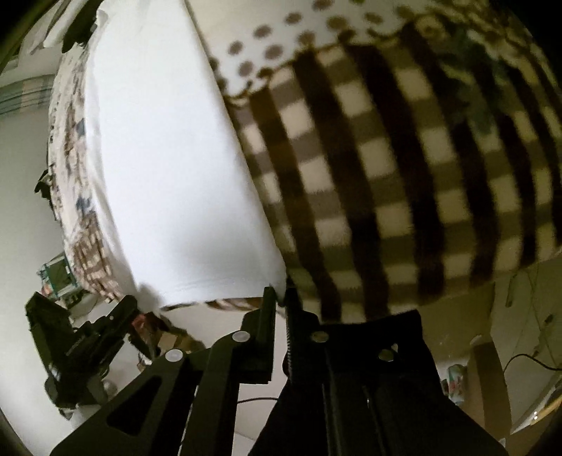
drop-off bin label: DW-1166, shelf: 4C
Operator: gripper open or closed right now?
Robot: The gripper looks closed, with its fingertips together at the cloth's edge.
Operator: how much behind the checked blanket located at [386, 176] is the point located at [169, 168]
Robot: 46 millimetres
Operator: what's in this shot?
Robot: A gripper's black fingers reach toward a pile of fabrics, including a plain white cloth and a dark-and-cream checked one, above a pale floor.
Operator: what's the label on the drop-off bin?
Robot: The drop-off bin label is DW-1166.
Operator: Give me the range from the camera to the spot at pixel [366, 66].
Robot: 77 millimetres
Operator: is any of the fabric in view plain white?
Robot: Yes, one piece is.
